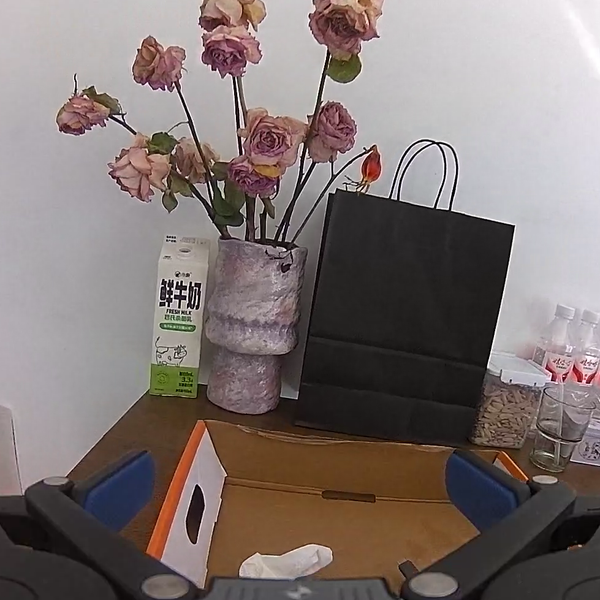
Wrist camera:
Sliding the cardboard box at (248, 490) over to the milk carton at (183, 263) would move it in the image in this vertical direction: up.
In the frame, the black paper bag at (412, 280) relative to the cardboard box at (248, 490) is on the right.
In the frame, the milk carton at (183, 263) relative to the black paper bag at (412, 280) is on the left.
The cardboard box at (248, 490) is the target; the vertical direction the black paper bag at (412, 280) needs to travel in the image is down.
